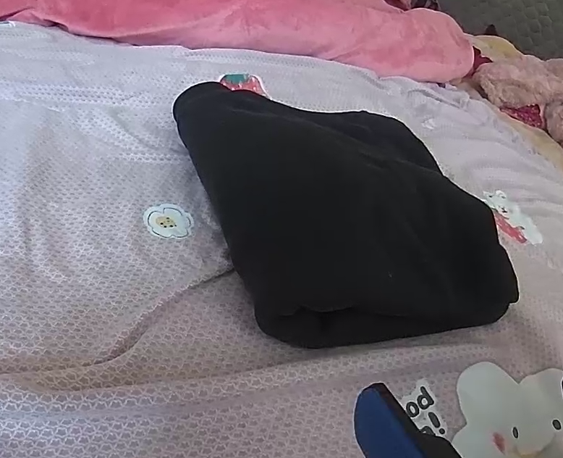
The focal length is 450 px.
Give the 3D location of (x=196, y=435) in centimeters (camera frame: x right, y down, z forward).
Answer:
(-3.4, 8.9, 17.4)

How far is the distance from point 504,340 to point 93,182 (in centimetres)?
32.1

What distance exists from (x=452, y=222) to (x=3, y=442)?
0.909 feet

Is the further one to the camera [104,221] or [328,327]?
[104,221]

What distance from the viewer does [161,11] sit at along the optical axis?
1.712ft

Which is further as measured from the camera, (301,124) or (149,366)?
(301,124)

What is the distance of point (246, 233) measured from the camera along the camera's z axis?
24.7 cm

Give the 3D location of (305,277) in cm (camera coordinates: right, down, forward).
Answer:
(1.2, 2.4, 22.1)

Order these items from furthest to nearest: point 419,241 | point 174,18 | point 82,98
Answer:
point 174,18
point 82,98
point 419,241

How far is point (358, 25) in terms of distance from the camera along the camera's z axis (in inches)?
24.93

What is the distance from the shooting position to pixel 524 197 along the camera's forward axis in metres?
0.513

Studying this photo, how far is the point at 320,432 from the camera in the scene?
0.636 feet

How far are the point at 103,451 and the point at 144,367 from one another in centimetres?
4.8

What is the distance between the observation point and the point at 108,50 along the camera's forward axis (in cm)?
48.6

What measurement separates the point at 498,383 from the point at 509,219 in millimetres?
259

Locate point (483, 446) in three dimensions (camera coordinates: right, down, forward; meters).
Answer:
(0.123, 0.117, 0.215)

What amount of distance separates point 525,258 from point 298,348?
28.7 centimetres

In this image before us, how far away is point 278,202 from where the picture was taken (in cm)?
25.5

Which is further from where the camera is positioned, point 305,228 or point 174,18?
point 174,18

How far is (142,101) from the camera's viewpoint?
15.96 inches

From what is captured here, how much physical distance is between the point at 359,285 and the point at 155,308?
0.108 m

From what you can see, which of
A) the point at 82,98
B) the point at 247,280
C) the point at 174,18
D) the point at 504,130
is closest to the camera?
the point at 247,280

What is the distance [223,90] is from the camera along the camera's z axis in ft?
1.235
